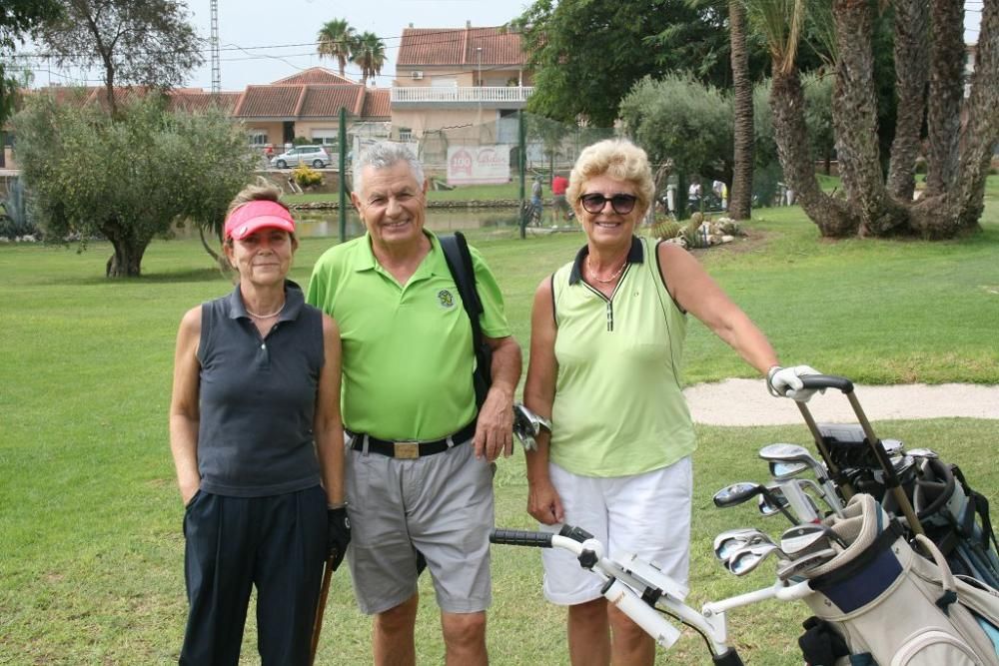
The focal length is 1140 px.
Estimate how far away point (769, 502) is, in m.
2.89
